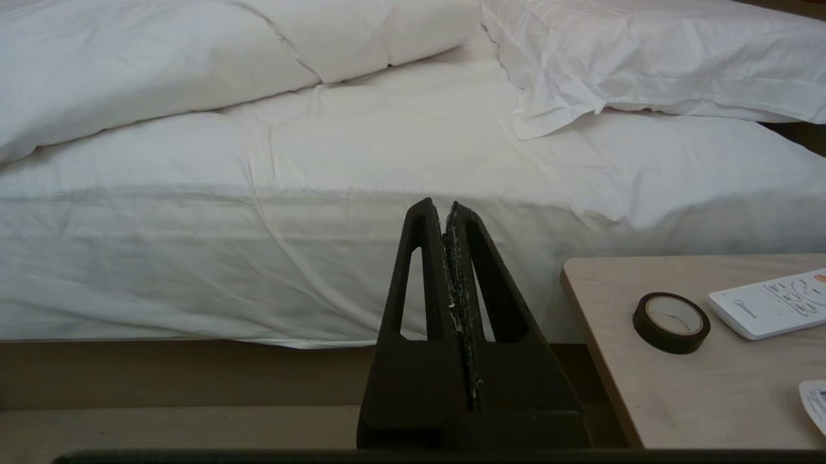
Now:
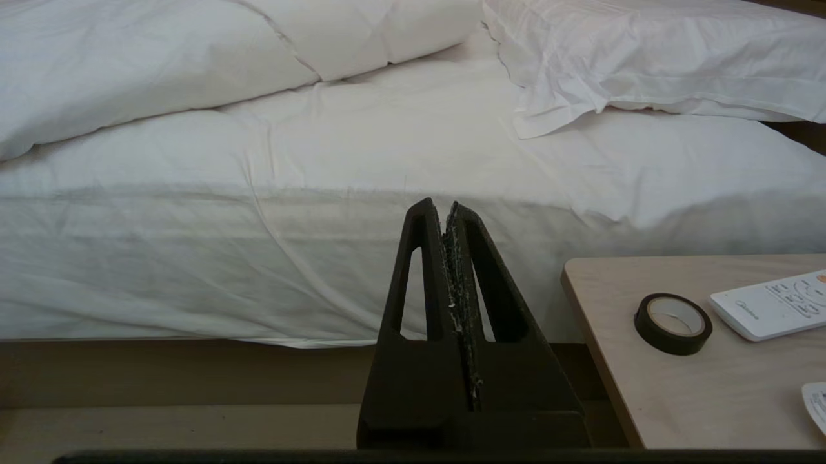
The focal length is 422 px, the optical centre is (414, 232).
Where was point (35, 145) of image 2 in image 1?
[38, 147]
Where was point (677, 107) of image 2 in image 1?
[676, 108]
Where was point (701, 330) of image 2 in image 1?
[699, 329]
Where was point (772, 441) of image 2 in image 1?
[769, 438]
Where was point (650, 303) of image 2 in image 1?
[649, 302]
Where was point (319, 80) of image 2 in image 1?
[319, 82]
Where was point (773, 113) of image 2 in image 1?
[771, 113]
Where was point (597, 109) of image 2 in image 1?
[596, 110]
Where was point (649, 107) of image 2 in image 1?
[647, 108]
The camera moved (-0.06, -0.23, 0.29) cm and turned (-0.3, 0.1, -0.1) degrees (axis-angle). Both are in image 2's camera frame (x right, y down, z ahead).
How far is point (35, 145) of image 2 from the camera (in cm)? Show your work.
Match in image 1: (38, 147)
Lens distortion: small
Corrected for the turn = (38, 147) rotated by (0.3, -0.1, 0.1) degrees = (36, 144)
Disparity in x = 36 − 35 = 1 px, too small to triangulate
Depth ≈ 47.5 cm
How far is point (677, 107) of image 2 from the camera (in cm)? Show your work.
Match in image 1: (676, 108)
Lens distortion: small
Corrected for the turn = (676, 108) rotated by (0.3, -0.1, 0.1) degrees = (676, 106)
Disparity in x = 676 − 677 = -1 px, too small to triangulate
Depth ≈ 53.6 cm
